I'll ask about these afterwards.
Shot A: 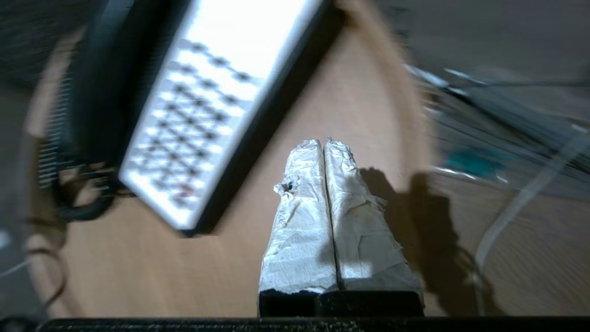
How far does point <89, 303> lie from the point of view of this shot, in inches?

about 11.4 in

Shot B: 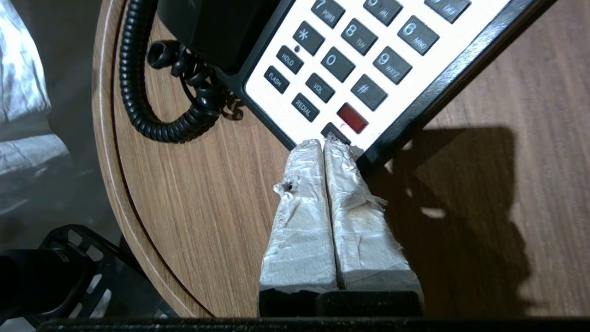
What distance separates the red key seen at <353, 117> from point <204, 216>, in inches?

about 5.7 in

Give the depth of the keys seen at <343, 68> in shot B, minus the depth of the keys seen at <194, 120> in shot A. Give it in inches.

-3.1 in

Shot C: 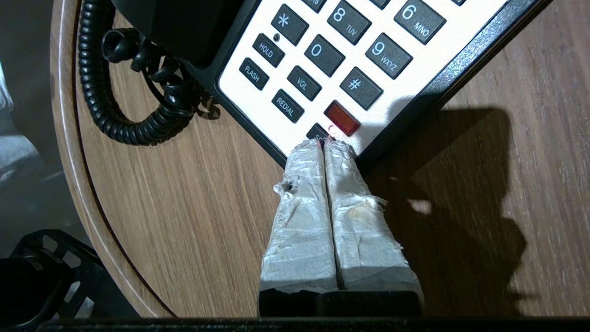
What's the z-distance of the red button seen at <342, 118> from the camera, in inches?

about 4.9 in

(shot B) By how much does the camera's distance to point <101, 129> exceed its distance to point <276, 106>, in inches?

about 4.2 in

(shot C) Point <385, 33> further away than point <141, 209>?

no

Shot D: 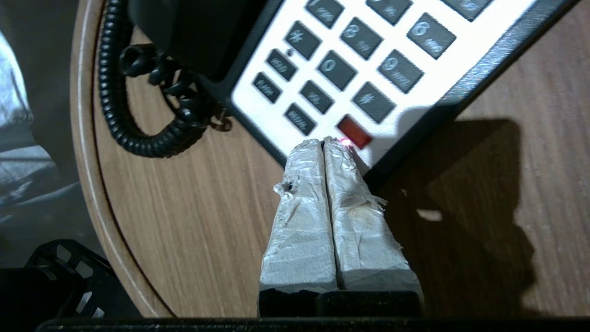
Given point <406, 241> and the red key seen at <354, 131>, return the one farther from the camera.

point <406, 241>

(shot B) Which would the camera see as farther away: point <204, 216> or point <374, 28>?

point <204, 216>

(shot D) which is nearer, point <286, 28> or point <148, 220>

point <286, 28>

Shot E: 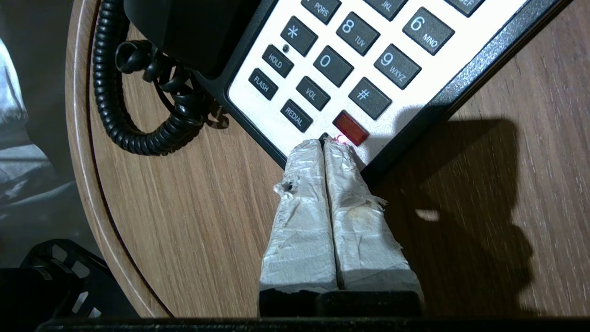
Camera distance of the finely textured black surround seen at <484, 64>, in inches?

about 4.0 in

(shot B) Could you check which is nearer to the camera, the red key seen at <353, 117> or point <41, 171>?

the red key seen at <353, 117>

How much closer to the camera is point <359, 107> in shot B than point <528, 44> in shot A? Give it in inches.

10.3 in

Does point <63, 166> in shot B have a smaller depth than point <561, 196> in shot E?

no

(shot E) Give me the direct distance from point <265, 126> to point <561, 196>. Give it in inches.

about 5.3 in

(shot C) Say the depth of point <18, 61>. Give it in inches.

about 14.2 in

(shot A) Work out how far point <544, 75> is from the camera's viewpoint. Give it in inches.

about 18.2 in

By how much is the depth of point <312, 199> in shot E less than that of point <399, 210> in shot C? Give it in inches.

2.5 in

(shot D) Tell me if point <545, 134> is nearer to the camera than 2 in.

no

